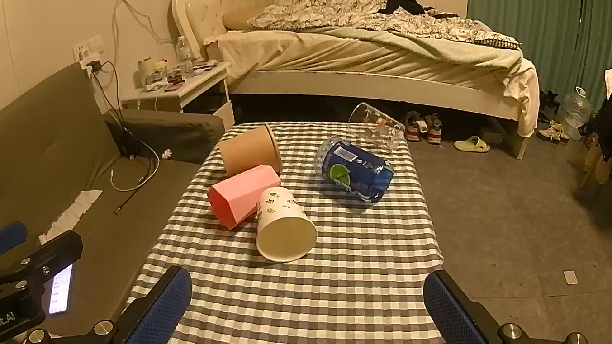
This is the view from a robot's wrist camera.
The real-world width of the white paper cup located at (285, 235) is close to 0.07m.
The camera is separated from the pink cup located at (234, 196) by 0.36m.
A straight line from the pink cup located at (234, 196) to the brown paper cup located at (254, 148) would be 0.10m long.
